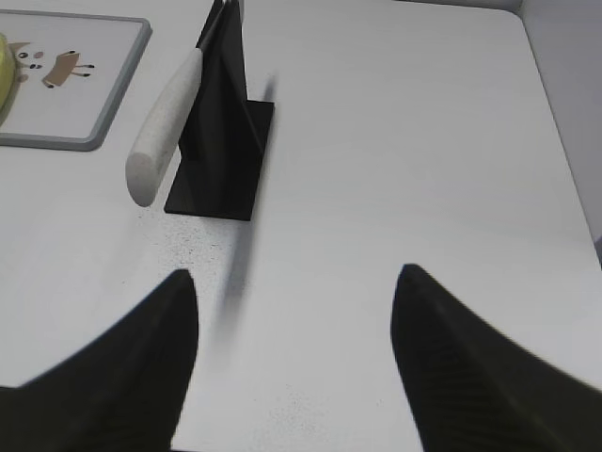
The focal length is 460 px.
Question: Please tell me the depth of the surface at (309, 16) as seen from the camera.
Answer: 59.7 centimeters.

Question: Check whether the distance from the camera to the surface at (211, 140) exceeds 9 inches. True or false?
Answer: True.

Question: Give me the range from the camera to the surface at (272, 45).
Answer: 56.1 centimeters.

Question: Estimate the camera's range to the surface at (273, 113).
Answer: 49.3 centimeters.

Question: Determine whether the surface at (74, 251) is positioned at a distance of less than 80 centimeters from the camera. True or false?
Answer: True.

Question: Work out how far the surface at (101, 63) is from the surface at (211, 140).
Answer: 25.4 centimeters.

